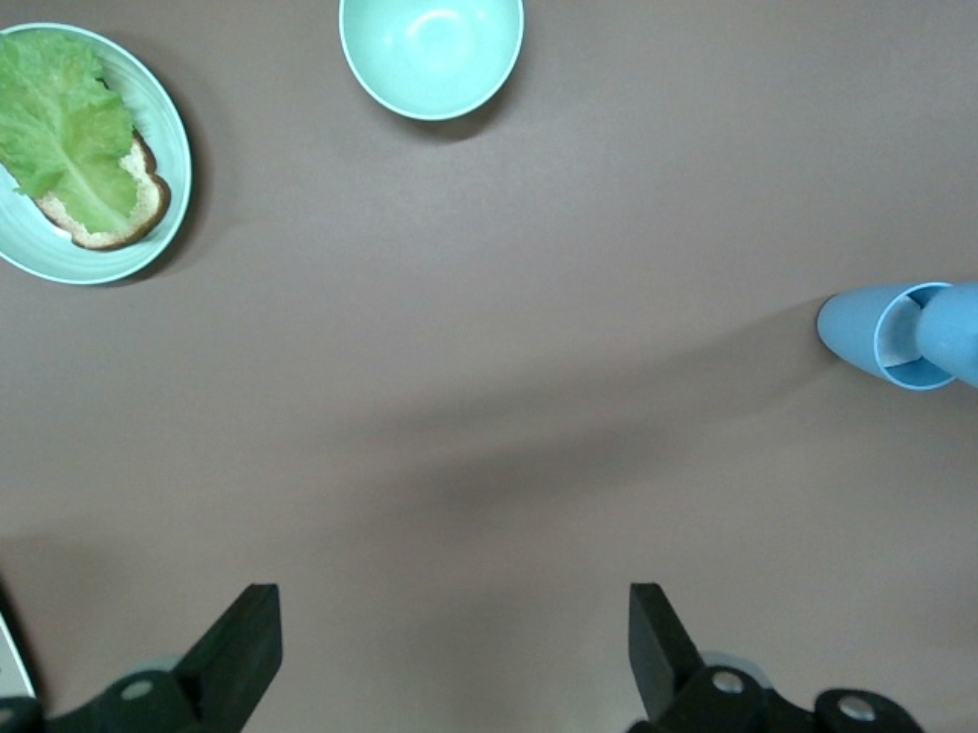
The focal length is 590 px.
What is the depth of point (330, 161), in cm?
49.5
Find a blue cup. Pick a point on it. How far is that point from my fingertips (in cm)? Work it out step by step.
Where the fingertips would meet: pixel (456, 596), depth: about 16.4 cm
Blue cup: pixel (867, 324), depth: about 43.9 cm
Forward = object depth - fingertip depth = 43.9 - 16.4 = 27.5 cm
Right of the fingertips: about 28.9 cm
Down from the fingertips: about -9.9 cm
Total distance = sqrt(forward^2 + right^2 + down^2) = sqrt(27.5^2 + 28.9^2 + (-9.9)^2) = 41.1 cm
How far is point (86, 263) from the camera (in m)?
0.499
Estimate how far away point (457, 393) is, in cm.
53.4
